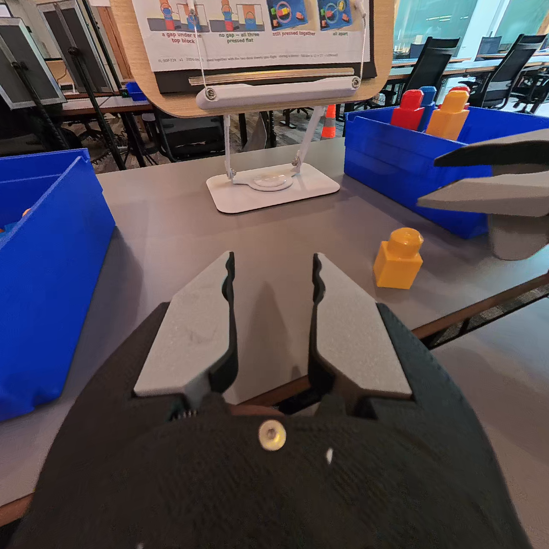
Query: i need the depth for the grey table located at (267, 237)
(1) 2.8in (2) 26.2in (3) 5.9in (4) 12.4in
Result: (4)
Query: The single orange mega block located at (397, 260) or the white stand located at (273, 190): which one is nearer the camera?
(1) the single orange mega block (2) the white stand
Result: (1)
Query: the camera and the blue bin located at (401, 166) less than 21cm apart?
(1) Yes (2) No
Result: (2)
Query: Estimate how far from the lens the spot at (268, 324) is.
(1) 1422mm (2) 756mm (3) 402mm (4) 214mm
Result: (4)
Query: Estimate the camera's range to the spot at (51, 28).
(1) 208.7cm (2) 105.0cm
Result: (2)
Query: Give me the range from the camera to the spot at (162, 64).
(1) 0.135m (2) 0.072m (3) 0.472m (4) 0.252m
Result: (4)
